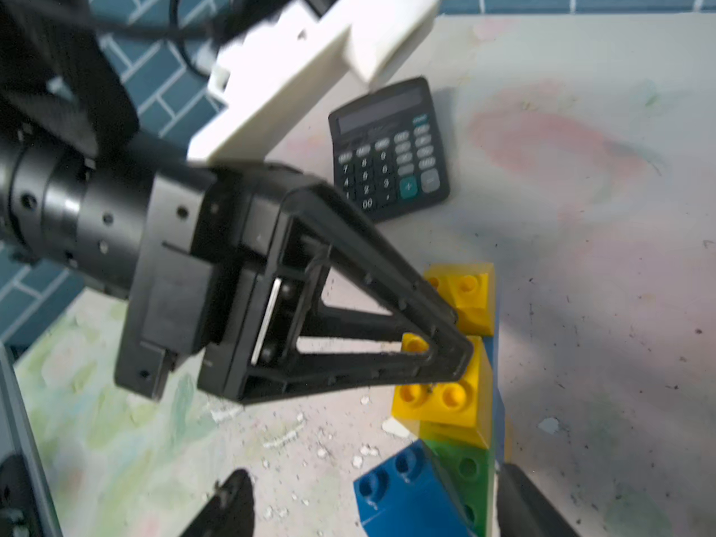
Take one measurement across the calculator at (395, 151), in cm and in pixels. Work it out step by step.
Physical size ~ 12.0 cm
Edge pixels: (333, 170), (441, 137)
Apparent size = sqrt((441 - 333)**2 + (170 - 137)**2) = 113 px
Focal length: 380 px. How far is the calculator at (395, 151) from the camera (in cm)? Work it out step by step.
Depth = focal length * physical size / apparent size = 380 * 12.0 / 113 = 40.4 cm
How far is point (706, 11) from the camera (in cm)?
39.4
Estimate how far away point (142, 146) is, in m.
0.128
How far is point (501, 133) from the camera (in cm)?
39.3
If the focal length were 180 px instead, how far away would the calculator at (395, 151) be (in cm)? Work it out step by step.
Depth = focal length * physical size / apparent size = 180 * 12.0 / 113 = 19.1 cm
